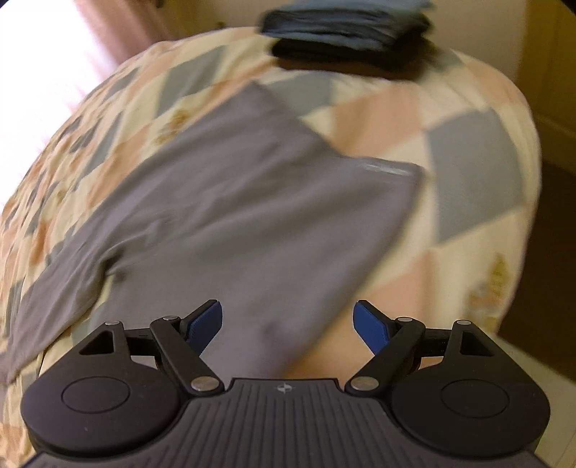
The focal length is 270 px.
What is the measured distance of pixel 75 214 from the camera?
41.3 cm

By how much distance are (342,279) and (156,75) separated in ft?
1.958

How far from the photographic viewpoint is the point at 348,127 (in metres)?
0.304

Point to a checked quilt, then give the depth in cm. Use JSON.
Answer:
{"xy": [467, 144], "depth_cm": 21.9}

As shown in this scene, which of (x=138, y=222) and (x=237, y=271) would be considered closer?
(x=237, y=271)

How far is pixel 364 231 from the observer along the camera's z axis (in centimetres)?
20.7

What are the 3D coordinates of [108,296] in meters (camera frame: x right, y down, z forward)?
(-0.212, 0.061, 0.266)

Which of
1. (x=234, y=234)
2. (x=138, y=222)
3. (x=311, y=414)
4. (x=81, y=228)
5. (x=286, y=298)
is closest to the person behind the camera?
(x=311, y=414)

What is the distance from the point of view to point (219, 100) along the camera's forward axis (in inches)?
16.56

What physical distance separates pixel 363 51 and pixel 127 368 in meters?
0.428

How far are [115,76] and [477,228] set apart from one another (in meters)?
1.312

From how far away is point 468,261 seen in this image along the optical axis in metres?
0.179

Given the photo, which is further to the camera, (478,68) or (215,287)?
(478,68)

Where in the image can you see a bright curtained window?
(43, 57)

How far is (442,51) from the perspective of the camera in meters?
0.346

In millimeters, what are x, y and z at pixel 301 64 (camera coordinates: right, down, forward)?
(26, -316, 395)

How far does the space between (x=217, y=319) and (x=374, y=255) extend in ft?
0.419

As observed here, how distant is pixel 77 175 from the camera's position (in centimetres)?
49.1

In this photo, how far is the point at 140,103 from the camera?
0.457m
